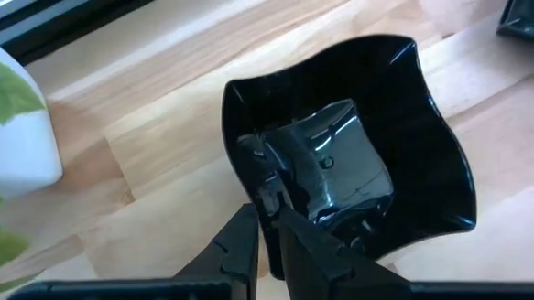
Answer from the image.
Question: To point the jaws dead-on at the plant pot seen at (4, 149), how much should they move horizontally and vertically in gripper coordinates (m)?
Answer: Shift 0.099 metres to the left and 0.024 metres up.

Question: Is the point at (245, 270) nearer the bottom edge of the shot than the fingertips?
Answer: Yes.

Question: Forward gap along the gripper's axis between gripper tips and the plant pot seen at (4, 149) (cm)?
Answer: It's 0.8 centimetres.

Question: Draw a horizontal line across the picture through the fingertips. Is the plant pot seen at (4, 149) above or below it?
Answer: The plant pot seen at (4, 149) appears above the fingertips in the picture.

